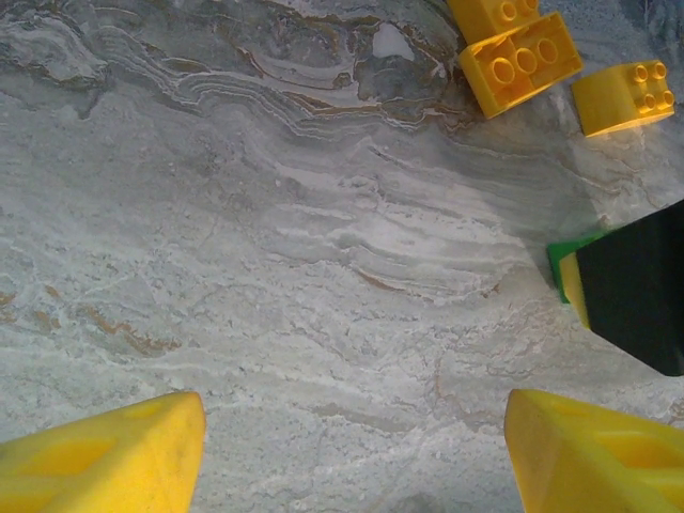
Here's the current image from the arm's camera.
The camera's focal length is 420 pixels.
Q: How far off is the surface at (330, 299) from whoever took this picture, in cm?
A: It's 17.5 centimeters away.
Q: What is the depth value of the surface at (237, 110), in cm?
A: Its depth is about 16.9 centimeters.
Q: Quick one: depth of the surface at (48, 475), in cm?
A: I'd estimate 6.2 centimeters.
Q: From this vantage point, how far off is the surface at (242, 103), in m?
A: It's about 0.170 meters away.
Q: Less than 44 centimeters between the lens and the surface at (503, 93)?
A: Yes.
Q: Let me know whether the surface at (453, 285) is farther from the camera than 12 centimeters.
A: Yes.
